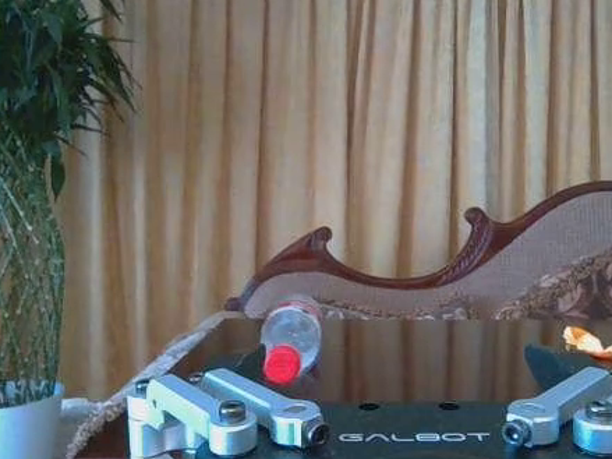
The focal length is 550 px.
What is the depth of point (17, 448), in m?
1.74
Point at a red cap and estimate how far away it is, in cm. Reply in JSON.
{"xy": [285, 360], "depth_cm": 49.1}
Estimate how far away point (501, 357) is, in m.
0.64
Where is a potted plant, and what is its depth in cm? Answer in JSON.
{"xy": [21, 70], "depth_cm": 170.2}
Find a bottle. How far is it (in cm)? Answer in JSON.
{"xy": [290, 328], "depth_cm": 56.4}
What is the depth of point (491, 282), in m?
1.97
